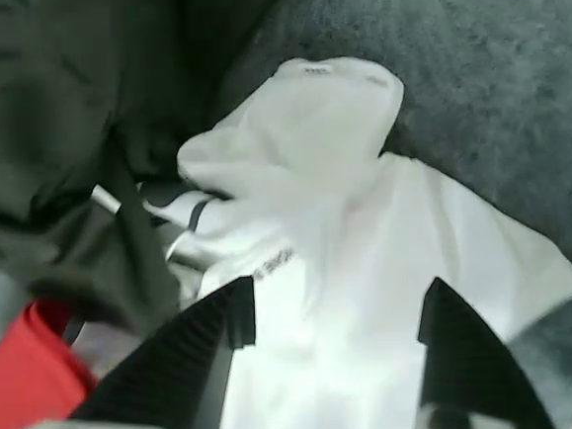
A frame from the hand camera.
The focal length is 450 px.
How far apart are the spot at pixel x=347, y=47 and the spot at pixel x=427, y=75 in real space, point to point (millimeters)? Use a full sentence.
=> A string stretched from the spot at pixel x=347, y=47 to the spot at pixel x=427, y=75 would measure 36 mm.
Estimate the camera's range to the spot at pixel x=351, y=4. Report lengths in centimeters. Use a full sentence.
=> Seen from the camera, the spot at pixel x=351, y=4 lies at a depth of 18.6 cm.
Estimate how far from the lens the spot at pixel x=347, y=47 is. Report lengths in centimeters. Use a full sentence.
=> The camera sees the spot at pixel x=347, y=47 at a depth of 19.1 cm.
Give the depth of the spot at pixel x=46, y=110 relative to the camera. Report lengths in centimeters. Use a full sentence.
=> The estimated depth of the spot at pixel x=46, y=110 from the camera is 17.1 cm.
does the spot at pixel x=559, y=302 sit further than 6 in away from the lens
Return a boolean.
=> true
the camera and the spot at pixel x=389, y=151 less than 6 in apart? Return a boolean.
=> false
